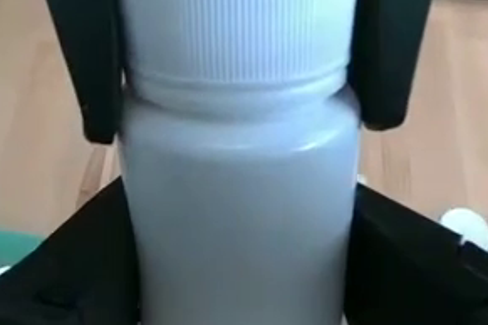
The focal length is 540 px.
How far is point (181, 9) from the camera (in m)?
0.068
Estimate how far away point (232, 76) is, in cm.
6.9
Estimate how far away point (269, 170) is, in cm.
7.2
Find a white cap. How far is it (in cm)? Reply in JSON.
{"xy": [237, 5], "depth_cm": 6.6}
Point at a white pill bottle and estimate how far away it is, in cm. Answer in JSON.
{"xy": [240, 128], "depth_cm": 7.2}
